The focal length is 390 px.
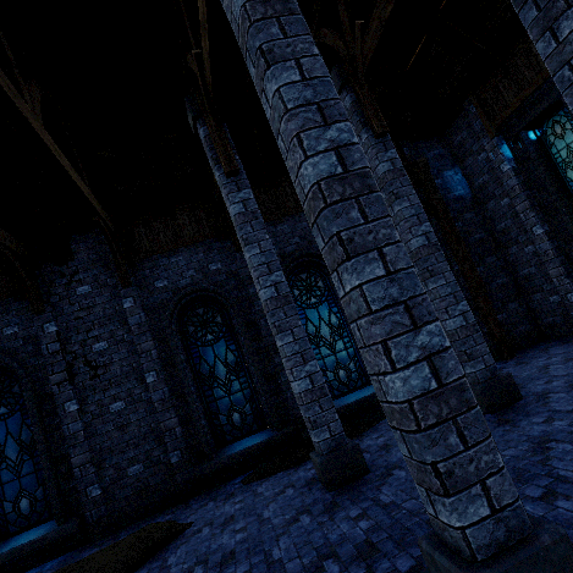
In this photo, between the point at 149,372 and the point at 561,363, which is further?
the point at 149,372

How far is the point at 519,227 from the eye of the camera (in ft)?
35.6

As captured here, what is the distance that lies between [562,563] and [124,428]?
9.00 meters

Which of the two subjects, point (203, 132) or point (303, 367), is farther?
point (203, 132)

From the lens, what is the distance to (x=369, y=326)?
2.66 m

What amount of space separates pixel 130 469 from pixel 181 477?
3.87 ft

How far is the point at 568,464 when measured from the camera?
404 cm

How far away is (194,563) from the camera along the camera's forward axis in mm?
5334

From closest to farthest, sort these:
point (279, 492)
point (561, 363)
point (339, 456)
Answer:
point (339, 456)
point (279, 492)
point (561, 363)

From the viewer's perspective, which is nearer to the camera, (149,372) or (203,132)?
(203,132)

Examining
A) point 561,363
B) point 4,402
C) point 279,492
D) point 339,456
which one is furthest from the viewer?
point 4,402

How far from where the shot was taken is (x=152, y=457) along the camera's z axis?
917 cm

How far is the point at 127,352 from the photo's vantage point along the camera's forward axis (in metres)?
9.67

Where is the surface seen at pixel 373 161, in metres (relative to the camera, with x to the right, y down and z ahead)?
(1.74, -2.50, 7.80)

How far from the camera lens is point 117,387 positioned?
31.0 feet

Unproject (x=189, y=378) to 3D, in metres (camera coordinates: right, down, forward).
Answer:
(-2.36, 2.25, 9.65)

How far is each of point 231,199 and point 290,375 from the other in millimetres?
3245

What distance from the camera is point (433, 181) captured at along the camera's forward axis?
11.5 metres

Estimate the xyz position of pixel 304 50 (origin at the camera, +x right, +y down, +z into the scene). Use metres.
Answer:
(0.15, -1.85, 3.07)

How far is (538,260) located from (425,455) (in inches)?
406

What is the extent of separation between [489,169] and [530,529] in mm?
10991

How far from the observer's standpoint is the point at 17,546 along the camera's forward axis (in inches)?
320

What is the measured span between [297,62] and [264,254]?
4.00 m
